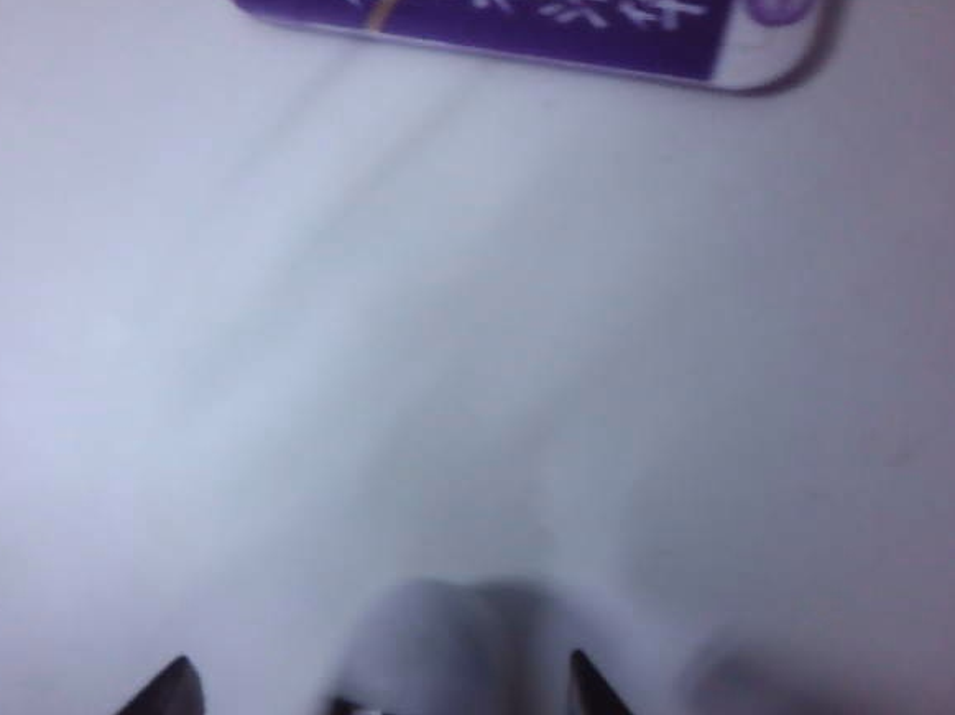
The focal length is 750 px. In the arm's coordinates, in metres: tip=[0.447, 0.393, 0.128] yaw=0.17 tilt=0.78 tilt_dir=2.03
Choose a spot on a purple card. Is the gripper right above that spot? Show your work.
Purple card: pixel (663, 28)
Going straight down, the gripper lands at: (419, 647)
Error right in the picture ≈ 0.036 m
Error up in the picture ≈ 0.098 m
Picture right, in the arm's axes = (cos(yaw), sin(yaw)) = (cos(0.17), sin(0.17)) = (0.986, 0.169)
Picture up, in the arm's axes = (-sin(yaw), cos(yaw)) = (-0.169, 0.986)
Move = error right × picture right + error up × picture up = 0.036 × (0.986, 0.169) + 0.098 × (-0.169, 0.986) = (0.019, 0.103) m
Target = tip + move = (0.447, 0.393) + (0.019, 0.103) = (0.466, 0.496) m
Length of the move = √(0.019² + 0.103²) = 0.105 m
Lined up (within 0.02 m)? 0.105 ≥ 0.02, so no
